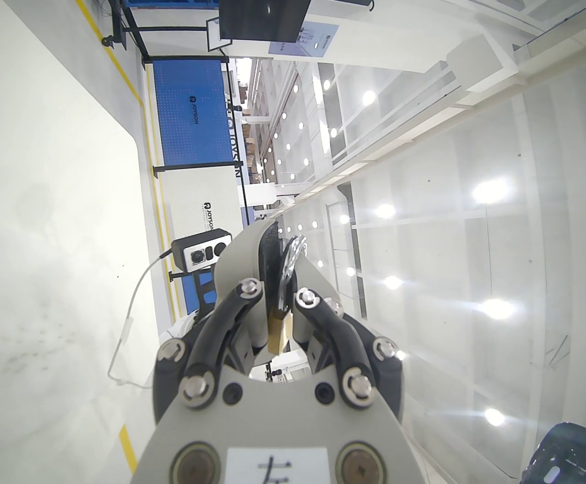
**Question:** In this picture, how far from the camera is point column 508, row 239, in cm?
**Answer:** 376.6 cm from the camera.

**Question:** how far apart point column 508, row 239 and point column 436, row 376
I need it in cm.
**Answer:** They're about 431.4 cm apart.

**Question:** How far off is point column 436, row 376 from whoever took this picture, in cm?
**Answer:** Roughly 582.2 cm from the viewpoint.

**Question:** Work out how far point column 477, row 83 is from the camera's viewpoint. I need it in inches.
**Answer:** Looks like 112.5 in.

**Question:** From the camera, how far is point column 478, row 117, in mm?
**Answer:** I'd estimate 3792 mm.

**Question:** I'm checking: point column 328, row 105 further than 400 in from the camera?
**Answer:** No

